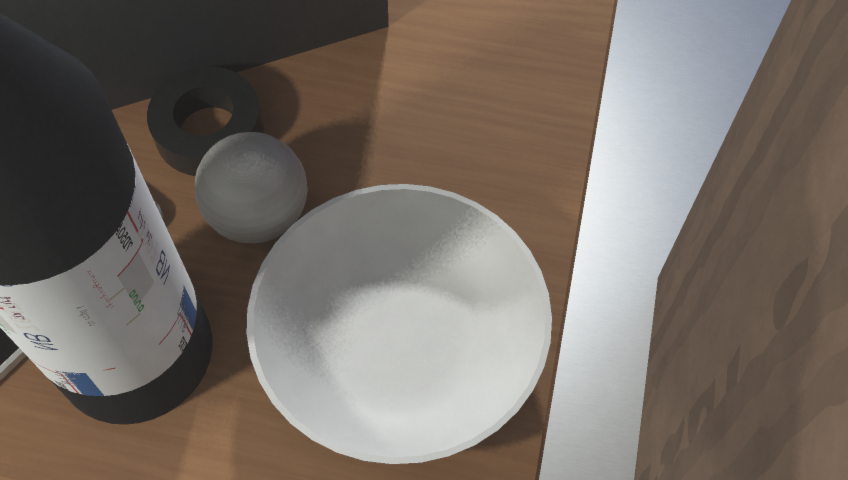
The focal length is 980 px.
Based on this photo, what's the distance between the surface at 709,353 and the bowl at 399,323 in inches? Format: JSON -> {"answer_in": 20.9}
Is the surface at 387,3 less than 54 inches from the camera? Format: JSON -> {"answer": true}
How far away does the ball at 250,187 sit from the point where this was shot in inches? Format: JSON -> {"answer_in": 18.3}
